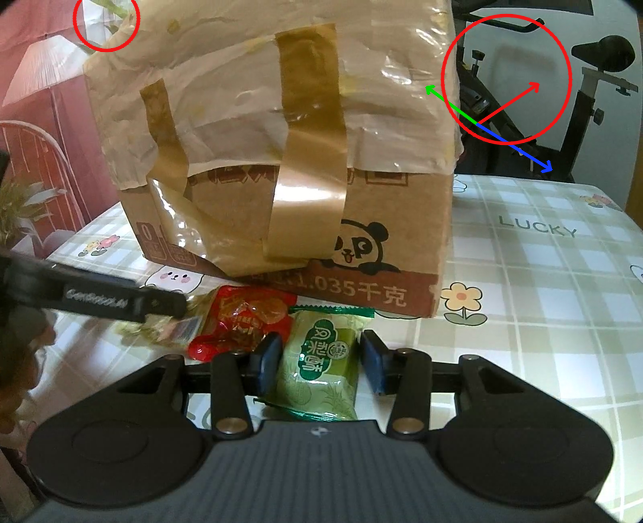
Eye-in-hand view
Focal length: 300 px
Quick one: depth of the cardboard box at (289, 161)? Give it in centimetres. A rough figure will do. 12 cm
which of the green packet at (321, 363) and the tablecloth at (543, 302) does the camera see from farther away The tablecloth
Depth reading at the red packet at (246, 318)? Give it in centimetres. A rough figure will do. 18 cm
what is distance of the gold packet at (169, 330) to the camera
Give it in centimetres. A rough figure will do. 20 cm
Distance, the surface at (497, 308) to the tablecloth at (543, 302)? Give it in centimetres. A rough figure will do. 4 cm
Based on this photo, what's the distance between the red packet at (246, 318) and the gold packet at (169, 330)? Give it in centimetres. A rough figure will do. 7 cm
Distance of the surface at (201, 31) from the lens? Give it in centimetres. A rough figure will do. 11 cm
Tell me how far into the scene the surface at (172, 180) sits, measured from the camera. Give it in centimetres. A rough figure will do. 17 cm
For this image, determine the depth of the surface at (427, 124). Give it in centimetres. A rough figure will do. 11 cm
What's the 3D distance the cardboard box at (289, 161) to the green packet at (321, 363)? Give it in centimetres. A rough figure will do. 9 cm
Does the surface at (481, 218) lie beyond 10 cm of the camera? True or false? True
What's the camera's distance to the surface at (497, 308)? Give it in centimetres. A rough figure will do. 17 cm
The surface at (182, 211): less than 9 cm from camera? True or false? False
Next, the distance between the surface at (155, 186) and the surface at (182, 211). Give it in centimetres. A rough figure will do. 3 cm
